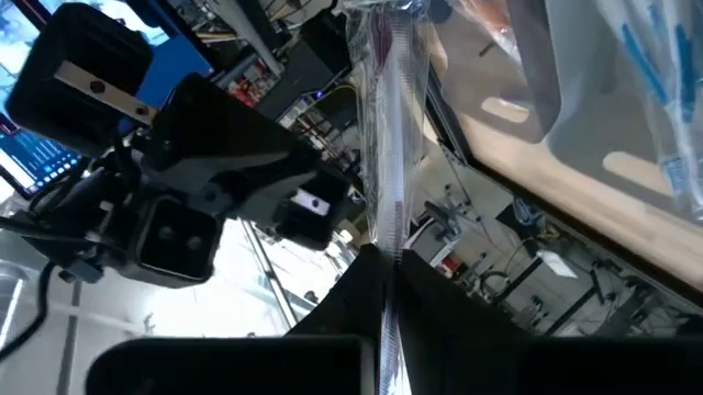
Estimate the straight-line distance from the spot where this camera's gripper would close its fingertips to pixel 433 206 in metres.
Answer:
4.674

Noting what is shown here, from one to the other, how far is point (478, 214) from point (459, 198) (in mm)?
293

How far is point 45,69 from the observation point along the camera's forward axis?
160 millimetres

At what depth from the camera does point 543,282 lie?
11.214 ft

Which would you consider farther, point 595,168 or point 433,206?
point 433,206

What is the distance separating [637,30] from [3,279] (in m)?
3.456

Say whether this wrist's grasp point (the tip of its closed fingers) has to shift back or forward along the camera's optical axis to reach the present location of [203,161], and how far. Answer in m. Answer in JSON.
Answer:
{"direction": "forward", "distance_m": 0.067}

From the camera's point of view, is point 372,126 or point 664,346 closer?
point 664,346

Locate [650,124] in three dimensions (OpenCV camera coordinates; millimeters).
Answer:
(196, -51, 233)

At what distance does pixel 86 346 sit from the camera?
8.451 feet

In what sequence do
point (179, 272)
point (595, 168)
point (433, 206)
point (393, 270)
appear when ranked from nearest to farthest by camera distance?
1. point (393, 270)
2. point (179, 272)
3. point (595, 168)
4. point (433, 206)

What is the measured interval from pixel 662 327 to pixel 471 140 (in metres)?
2.724

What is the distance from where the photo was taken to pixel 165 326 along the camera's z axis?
10.031ft

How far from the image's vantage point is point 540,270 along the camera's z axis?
3.409 meters

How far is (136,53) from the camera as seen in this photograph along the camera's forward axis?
0.182m

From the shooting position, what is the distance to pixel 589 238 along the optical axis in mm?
545

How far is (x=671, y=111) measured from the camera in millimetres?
213

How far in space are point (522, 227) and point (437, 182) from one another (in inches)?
55.10

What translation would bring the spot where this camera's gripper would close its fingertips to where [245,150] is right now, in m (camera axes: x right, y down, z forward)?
(-0.064, -0.044, 0.066)

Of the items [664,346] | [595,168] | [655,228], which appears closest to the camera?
[664,346]

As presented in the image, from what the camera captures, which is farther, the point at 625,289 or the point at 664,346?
the point at 625,289

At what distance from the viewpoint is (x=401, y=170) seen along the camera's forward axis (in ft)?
0.347

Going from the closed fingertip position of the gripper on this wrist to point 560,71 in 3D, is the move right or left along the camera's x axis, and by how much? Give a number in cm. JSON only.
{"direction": "right", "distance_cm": 14.5}

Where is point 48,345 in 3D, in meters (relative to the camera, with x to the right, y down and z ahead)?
(-2.113, 0.999, 2.434)

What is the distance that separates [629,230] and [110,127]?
0.570m

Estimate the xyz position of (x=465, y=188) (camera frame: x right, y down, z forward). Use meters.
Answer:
(1.274, -0.145, 4.097)

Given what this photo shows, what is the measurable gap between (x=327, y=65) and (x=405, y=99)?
15.84 inches
